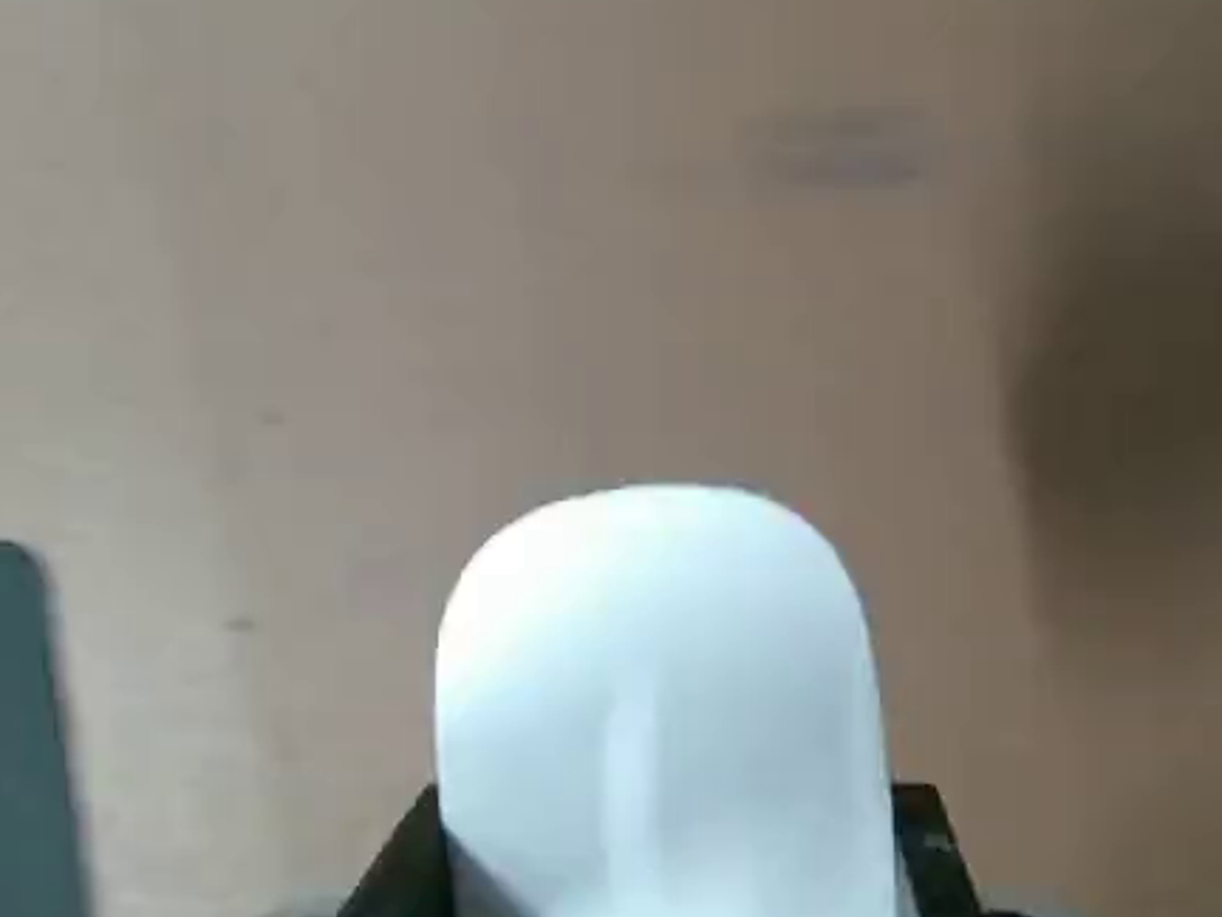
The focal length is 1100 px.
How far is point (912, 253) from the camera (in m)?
0.27
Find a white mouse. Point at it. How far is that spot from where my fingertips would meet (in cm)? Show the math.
Where the fingertips would meet: at (687, 821), depth ≈ 15.6 cm
White mouse: at (666, 765), depth ≈ 13.5 cm
Forward = object depth − fingertip depth = 13.5 − 15.6 = -2.1 cm
Right of the fingertips ≈ -0.2 cm
Down from the fingertips ≈ -1.4 cm
Distance = √(forward² + right² + down²) = √((-2.1)² + (-0.2)² + (-1.4)²) = 2.5 cm
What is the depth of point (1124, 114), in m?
0.27
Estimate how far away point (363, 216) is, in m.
0.28
